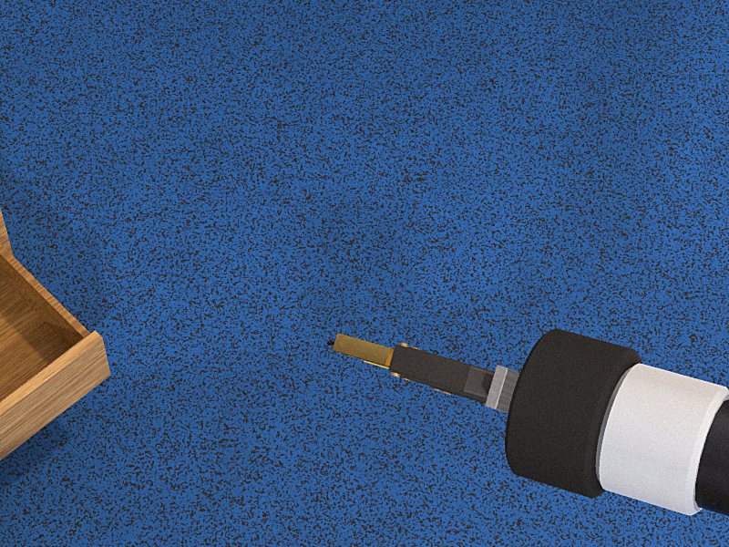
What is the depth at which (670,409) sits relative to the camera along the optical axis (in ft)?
2.762

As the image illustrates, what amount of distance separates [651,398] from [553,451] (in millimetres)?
53

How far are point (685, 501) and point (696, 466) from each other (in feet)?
0.066

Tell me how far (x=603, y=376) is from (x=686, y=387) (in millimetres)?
39

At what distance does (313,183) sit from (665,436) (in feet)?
4.334

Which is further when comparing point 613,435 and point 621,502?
point 621,502

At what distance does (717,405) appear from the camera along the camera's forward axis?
84.3cm

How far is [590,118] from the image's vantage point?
2188 millimetres

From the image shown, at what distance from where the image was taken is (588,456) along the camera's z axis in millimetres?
850

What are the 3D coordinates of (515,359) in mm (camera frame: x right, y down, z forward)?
(168, 96, 2008)

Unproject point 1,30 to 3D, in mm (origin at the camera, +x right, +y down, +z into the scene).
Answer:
(-454, -303, 2247)

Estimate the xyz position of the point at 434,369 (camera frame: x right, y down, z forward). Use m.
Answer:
(0.034, 0.047, 0.871)

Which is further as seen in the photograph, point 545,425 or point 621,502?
point 621,502

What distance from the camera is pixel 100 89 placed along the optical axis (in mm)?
2200

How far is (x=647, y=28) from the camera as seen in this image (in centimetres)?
226.5

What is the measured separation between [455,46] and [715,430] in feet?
4.766

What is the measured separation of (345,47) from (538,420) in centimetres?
143.2

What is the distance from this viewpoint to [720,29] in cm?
226.6

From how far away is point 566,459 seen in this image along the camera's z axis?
856 mm

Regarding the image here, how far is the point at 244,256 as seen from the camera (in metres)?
2.075
